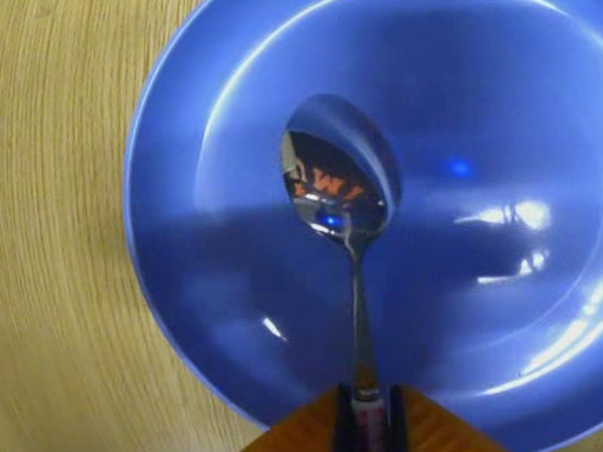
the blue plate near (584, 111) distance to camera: 12.9 centimeters
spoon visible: yes
